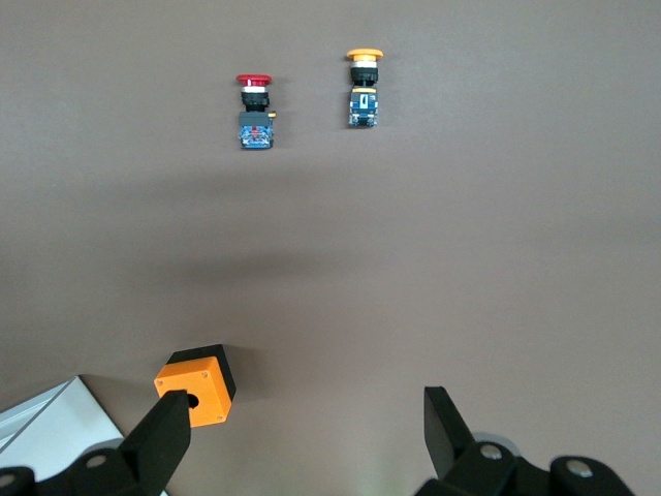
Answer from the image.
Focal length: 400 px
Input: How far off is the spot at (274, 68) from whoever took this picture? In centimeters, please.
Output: 44.3 centimeters
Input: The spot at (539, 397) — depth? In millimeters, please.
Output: 569 millimeters
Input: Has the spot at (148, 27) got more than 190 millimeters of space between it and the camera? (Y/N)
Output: Y
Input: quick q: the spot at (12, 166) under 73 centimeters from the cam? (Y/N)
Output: Y
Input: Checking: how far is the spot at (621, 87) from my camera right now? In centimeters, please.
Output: 44.9 centimeters
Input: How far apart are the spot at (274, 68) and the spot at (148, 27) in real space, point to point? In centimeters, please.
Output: 14.2 centimeters
